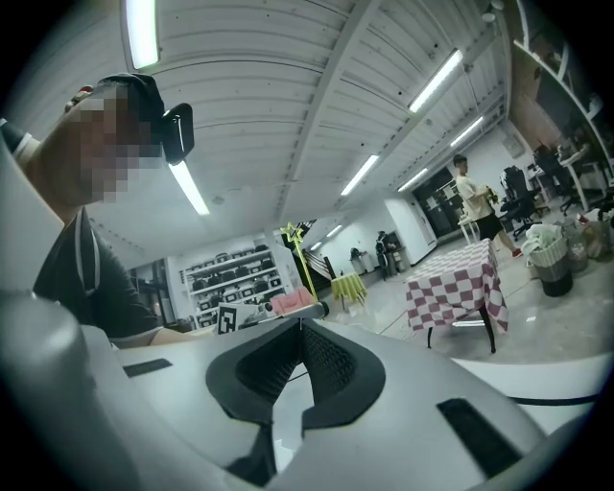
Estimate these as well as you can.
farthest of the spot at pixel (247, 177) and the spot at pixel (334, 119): the spot at pixel (247, 177)
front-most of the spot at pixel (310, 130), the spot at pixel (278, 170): the spot at pixel (310, 130)
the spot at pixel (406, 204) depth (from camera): 478 cm
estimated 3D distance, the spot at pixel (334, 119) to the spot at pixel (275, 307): 308 cm
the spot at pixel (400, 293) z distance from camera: 254 cm
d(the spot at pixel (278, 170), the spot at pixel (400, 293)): 340 cm
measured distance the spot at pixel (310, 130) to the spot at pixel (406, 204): 490 cm
